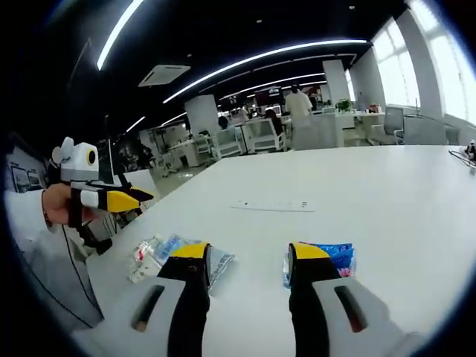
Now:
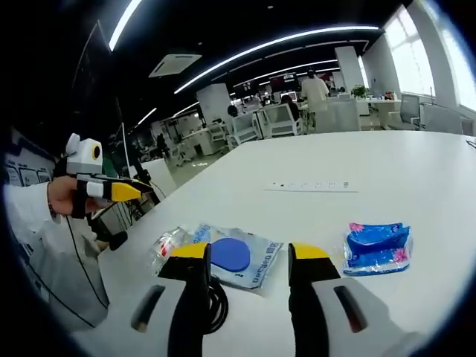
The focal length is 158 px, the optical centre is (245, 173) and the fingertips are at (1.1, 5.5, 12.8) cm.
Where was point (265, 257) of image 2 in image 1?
[217, 265]
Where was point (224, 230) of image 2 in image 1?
[190, 242]
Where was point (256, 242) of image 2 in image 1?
[214, 252]
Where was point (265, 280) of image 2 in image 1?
[214, 284]
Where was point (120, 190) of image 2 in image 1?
[116, 200]
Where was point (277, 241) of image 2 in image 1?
[229, 253]
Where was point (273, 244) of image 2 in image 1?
[226, 255]
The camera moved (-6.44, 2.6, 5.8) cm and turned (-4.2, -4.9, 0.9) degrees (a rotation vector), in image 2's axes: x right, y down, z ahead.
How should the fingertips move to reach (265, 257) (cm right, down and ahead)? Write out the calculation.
Match in image 1: (217, 265)
Lens distortion: too large to triangulate
Depth ≈ 24.7 cm
Right of the camera ≈ 3.4 cm
Down from the camera ≈ 14.7 cm
Offset = (right, down, depth) - fingertips = (3.4, 14.7, 24.7) - (1.1, 5.5, 12.8) = (2.3, 9.2, 11.9) cm
If I closed now, would that point be between the fingertips? no
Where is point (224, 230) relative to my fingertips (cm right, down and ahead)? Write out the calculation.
Match in image 1: (190, 242)
Lens distortion: too large to triangulate
Depth ≈ 35.5 cm
Right of the camera ≈ -5.1 cm
Down from the camera ≈ 13.6 cm
Offset = (right, down, depth) - fingertips = (-5.1, 13.6, 35.5) - (1.1, 5.5, 12.8) = (-6.2, 8.1, 22.7) cm
If I closed now, would that point be between the fingertips? no
